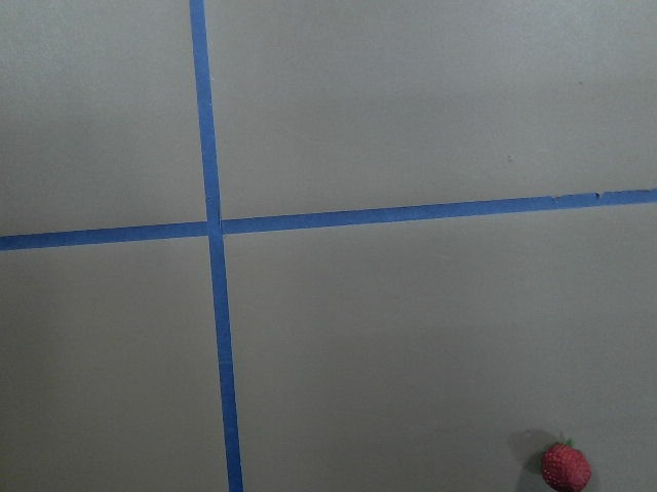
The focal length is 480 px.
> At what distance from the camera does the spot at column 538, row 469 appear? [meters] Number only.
0.333
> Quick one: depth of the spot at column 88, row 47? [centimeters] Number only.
32.2
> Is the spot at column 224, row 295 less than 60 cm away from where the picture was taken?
Yep.
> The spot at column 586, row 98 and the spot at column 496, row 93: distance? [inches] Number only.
2.5
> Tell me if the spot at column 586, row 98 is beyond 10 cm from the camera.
Yep.
